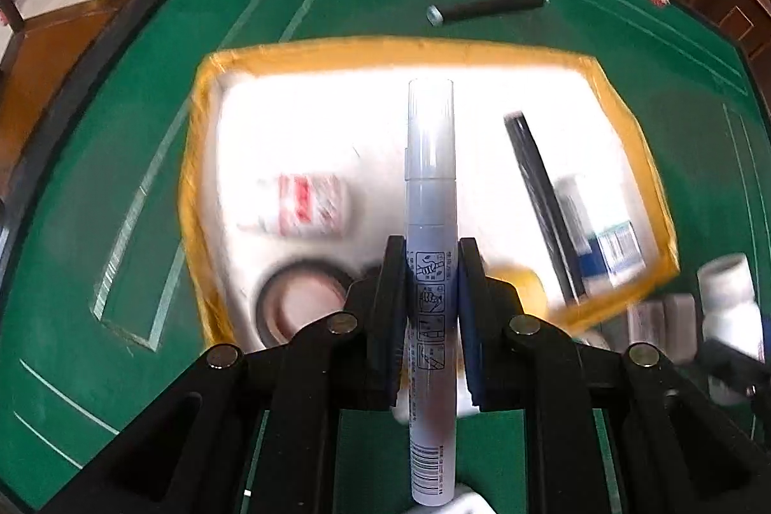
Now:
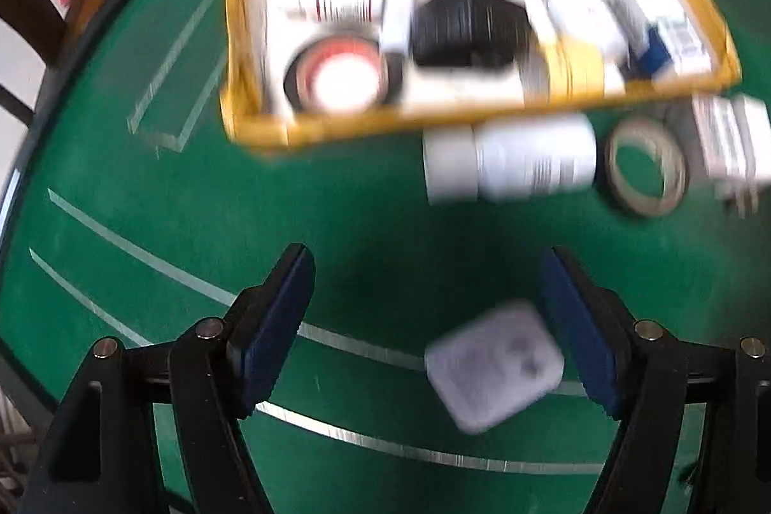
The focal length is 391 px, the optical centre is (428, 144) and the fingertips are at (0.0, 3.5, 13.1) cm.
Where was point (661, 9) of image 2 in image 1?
[609, 215]
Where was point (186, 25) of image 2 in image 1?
[137, 192]
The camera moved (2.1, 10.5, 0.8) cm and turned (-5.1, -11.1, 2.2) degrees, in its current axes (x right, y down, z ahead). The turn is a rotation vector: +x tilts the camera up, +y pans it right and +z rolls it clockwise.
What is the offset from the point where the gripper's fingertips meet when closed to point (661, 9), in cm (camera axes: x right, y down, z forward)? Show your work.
In image 1: (609, 215)
Lens distortion: too large to triangulate
Estimated depth ~ 20.3 cm
Right of the camera ~ 14.6 cm
Down from the camera ~ -8.5 cm
From the fingertips = (right, down, depth) - fingertips = (14.6, -8.5, 20.3) - (0.0, 3.5, 13.1) = (14.6, -12.0, 7.2) cm
Between the fingers? no
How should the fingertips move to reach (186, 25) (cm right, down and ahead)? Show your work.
In image 1: (137, 192)
Lens distortion: too large to triangulate
Estimated depth ~ 22.4 cm
Right of the camera ~ -16.8 cm
Down from the camera ~ -8.3 cm
From the fingertips = (right, down, depth) - fingertips = (-16.8, -8.3, 22.4) - (0.0, 3.5, 13.1) = (-16.8, -11.8, 9.3) cm
Between the fingers? no
